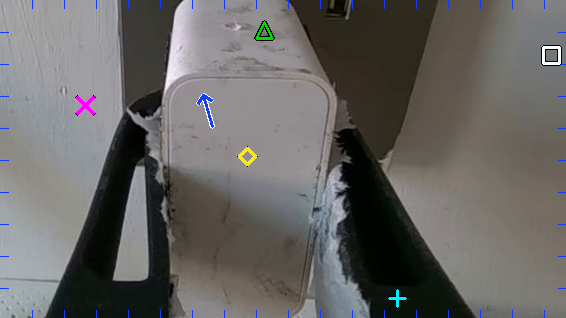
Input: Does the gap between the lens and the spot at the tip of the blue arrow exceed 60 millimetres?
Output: Yes.
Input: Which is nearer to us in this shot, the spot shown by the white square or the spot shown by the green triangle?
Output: The spot shown by the green triangle.
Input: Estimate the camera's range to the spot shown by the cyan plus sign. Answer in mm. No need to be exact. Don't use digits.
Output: Eighty-two millimetres.
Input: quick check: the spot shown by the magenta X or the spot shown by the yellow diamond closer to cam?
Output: The spot shown by the yellow diamond.
